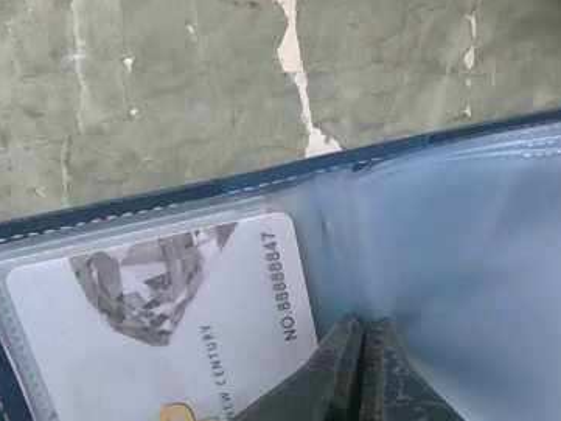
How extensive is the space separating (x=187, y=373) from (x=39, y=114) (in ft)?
0.197

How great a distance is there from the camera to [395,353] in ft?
0.377

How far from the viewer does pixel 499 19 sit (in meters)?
0.135

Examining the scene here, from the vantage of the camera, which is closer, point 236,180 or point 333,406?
point 333,406

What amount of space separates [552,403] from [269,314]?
68 millimetres

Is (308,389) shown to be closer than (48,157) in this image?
Yes

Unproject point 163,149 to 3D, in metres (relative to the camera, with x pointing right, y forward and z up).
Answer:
(-0.023, 0.142, 0.012)

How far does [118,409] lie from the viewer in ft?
0.491

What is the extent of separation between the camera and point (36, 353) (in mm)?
147

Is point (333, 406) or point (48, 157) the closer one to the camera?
point (333, 406)

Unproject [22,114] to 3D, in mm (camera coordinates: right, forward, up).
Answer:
(-48, 139, 18)

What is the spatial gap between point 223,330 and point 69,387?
3.4 centimetres

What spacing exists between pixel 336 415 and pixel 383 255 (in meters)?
0.056

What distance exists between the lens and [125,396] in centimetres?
14.9

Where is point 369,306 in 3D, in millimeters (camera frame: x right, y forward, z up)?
(19, 144, -21)

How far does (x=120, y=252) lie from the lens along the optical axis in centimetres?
14.2

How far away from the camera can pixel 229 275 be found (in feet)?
0.473

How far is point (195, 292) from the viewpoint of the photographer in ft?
0.474

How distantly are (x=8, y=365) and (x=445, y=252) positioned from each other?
0.094 meters

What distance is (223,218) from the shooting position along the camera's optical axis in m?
0.142
